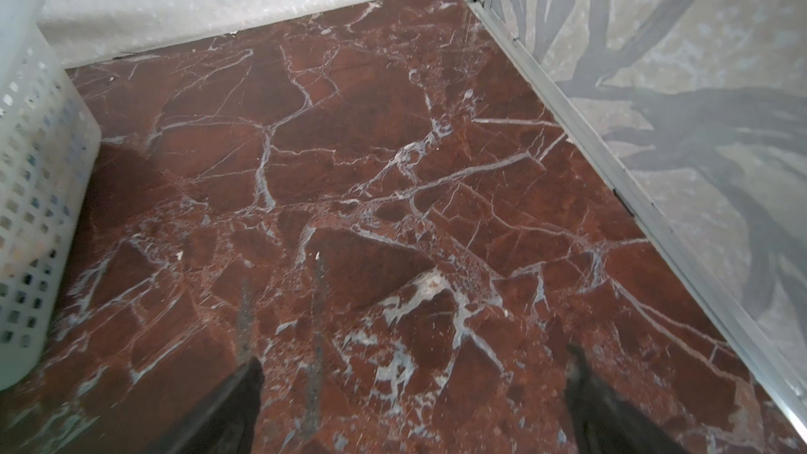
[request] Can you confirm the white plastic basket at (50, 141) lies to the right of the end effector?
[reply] No
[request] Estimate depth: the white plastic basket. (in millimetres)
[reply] 214 mm
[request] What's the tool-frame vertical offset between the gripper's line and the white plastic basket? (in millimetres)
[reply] Up 26 mm
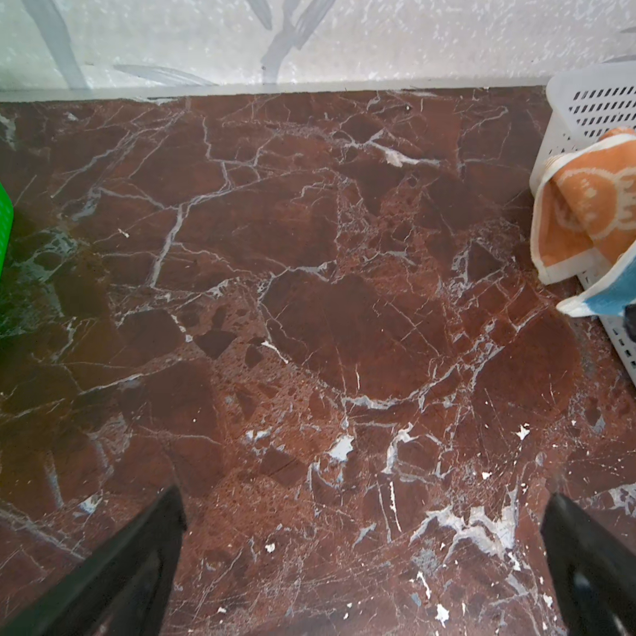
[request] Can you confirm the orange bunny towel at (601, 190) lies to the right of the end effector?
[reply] Yes
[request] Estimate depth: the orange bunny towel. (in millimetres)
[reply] 248 mm
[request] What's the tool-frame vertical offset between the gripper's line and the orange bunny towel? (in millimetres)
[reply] Up 41 mm
